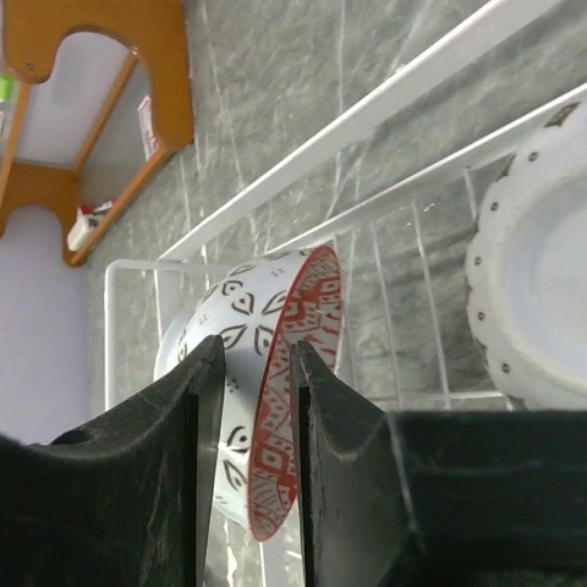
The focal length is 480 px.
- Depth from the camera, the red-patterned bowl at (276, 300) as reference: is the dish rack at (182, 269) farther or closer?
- farther
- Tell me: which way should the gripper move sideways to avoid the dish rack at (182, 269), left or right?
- right
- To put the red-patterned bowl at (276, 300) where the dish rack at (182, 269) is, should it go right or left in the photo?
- left
